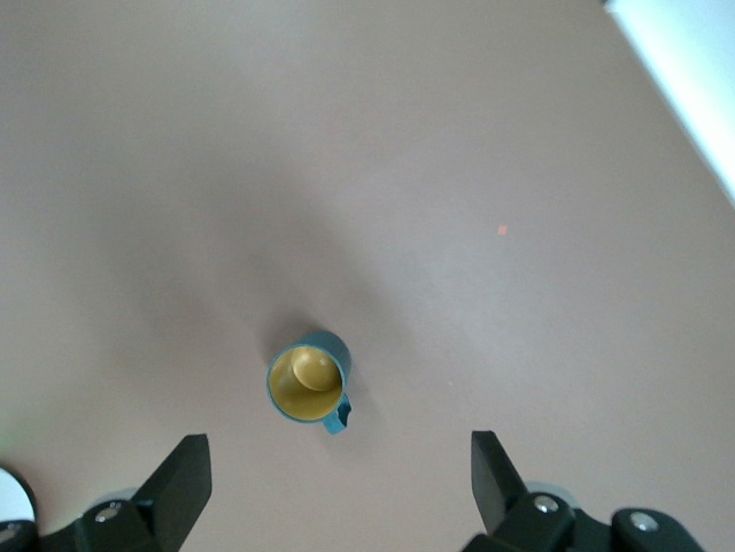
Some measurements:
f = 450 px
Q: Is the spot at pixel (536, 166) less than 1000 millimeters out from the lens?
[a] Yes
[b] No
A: a
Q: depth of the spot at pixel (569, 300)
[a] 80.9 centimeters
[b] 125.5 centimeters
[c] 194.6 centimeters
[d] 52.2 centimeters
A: d
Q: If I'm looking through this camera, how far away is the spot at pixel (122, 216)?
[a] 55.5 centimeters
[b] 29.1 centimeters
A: a
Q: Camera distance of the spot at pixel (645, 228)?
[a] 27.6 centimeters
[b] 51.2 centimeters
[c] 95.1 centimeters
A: b
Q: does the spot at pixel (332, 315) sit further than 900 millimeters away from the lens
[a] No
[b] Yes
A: a
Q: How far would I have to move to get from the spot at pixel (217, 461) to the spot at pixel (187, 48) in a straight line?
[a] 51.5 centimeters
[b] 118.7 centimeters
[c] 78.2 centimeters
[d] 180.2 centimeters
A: a
